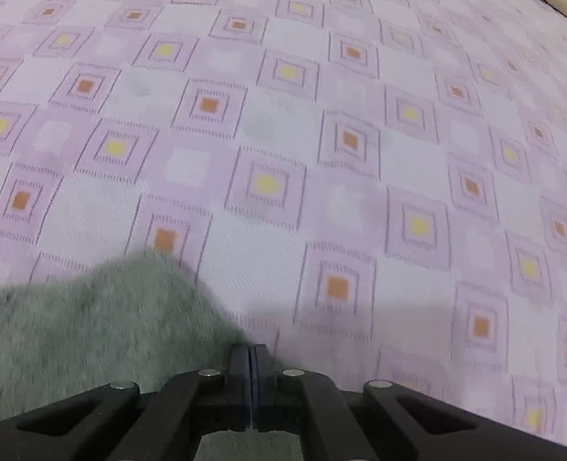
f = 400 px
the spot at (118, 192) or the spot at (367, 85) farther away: The spot at (367, 85).
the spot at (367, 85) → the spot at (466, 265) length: 10.9 centimetres.
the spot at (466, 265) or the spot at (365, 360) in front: The spot at (365, 360).
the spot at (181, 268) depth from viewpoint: 14.1 centimetres.
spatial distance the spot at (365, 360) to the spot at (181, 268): 7.4 centimetres.
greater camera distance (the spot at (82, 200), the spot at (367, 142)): The spot at (367, 142).
